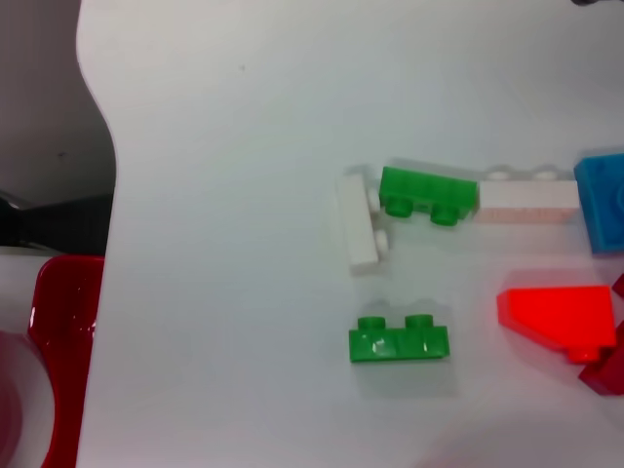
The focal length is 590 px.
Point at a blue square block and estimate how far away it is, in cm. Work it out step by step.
Pixel: (599, 175)
Endpoints: (599, 157), (599, 253)
Size in the image = 253 − 157 = 96 px
Real size ≈ 3.3 cm
Depth = focal length × real size / size in the image = 590 × 3.3 / 96 = 20.3 cm
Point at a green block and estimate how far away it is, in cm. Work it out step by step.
Pixel: (373, 343)
Endpoints: (349, 340), (447, 336)
Size in the image = √((447 − 349)² + (340 − 336)²) = 98 px
Real size ≈ 3.1 cm
Depth = focal length × real size / size in the image = 590 × 3.1 / 98 = 18.7 cm
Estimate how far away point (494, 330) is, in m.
0.20
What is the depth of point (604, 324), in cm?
18.7
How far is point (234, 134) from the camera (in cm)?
22.5
